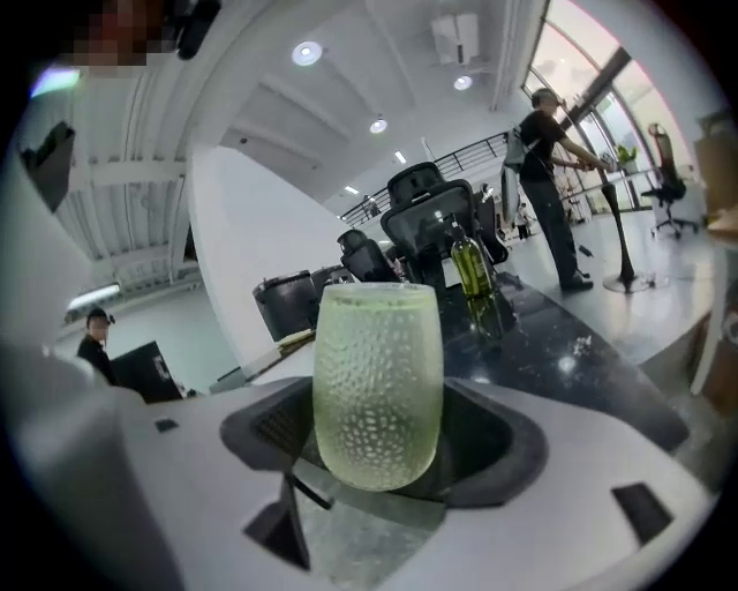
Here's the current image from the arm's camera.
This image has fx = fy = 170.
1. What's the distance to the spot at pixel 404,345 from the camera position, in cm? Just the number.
6.9
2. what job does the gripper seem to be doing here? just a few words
picking up or moving a glass
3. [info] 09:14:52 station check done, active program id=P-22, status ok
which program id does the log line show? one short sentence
the active program id is P-22.
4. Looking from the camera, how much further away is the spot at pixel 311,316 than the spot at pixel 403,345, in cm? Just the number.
146.2
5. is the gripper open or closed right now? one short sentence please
the gripper looks open, with its jaws spread to either side.
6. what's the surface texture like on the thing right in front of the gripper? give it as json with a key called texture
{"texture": "bumpy, dimpled"}
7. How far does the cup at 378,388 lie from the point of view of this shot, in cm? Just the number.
6.9
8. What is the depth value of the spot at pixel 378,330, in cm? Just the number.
7.0
